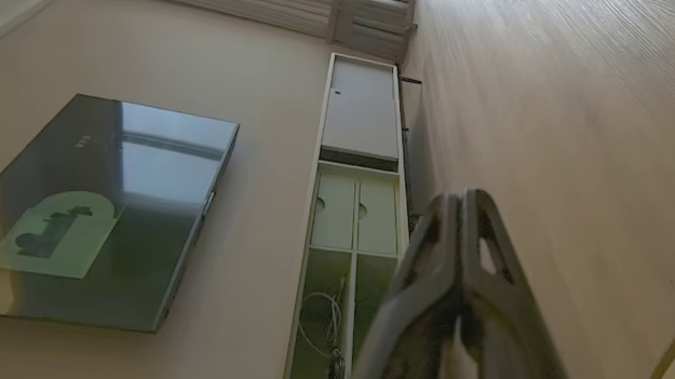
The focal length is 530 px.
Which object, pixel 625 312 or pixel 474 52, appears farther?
pixel 474 52

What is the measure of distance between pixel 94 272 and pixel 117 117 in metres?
0.902

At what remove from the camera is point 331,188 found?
2002 millimetres

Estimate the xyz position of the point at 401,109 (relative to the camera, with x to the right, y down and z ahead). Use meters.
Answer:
(0.293, -0.370, 2.476)

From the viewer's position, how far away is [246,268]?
2.144m

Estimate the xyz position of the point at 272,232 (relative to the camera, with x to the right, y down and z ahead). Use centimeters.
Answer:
(-24.7, 16.8, 229.8)

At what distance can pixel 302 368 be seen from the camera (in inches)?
67.50

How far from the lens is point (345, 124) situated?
2294 millimetres

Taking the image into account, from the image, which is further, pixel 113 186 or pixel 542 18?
pixel 113 186

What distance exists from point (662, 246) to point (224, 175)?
2.036 meters

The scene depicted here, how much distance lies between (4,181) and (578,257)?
209.5cm

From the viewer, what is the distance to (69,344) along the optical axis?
1868 millimetres

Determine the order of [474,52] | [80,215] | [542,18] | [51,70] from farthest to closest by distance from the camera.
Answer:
1. [51,70]
2. [80,215]
3. [474,52]
4. [542,18]

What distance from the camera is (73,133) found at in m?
2.505

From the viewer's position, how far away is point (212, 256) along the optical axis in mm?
2172

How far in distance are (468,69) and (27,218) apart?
1.635 metres

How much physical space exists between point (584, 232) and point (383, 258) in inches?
35.70

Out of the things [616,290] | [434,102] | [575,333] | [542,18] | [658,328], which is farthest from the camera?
[434,102]

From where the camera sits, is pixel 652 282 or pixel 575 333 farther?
pixel 575 333

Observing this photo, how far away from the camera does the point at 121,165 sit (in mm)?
2388

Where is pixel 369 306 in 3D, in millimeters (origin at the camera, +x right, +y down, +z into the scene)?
(118, 394, 1904)

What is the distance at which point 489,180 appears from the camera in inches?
60.56

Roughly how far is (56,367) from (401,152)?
1.287 metres
